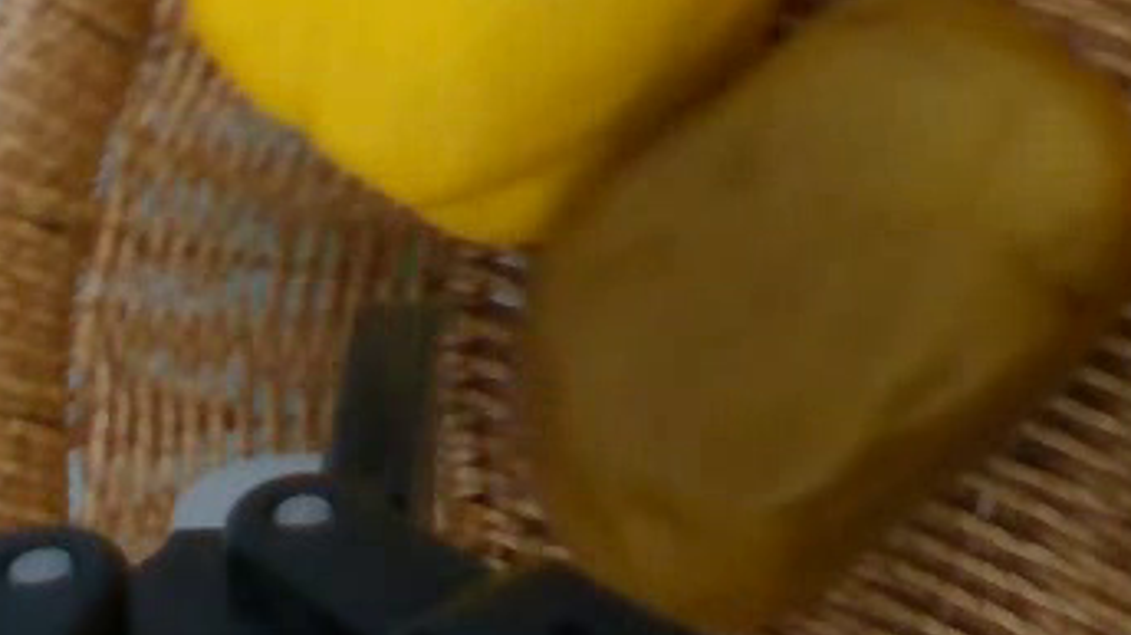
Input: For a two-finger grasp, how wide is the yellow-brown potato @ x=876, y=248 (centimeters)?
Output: ~5.3 cm.
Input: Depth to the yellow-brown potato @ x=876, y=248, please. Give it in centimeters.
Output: ~23.6 cm.
